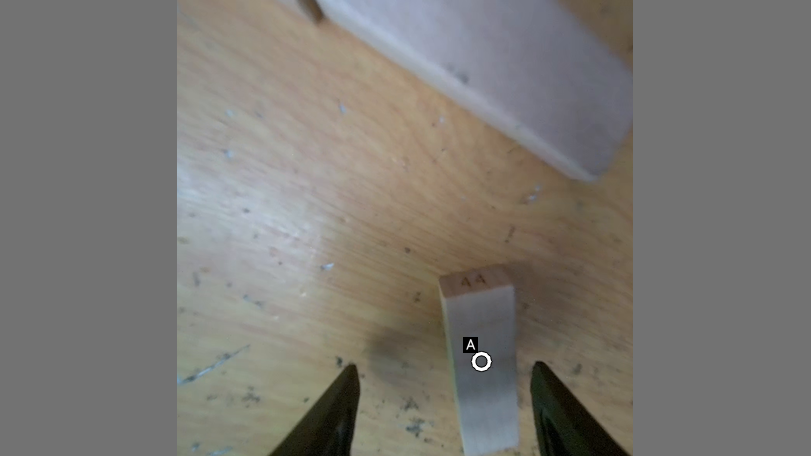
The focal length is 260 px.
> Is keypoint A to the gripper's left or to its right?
Relative to my fingers, keypoint A is on my right.
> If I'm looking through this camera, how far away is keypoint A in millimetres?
The depth at keypoint A is 92 mm.
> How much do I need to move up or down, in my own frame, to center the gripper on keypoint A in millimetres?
To line the gripper up with keypoint A in its own frame, it must move 8 mm up.
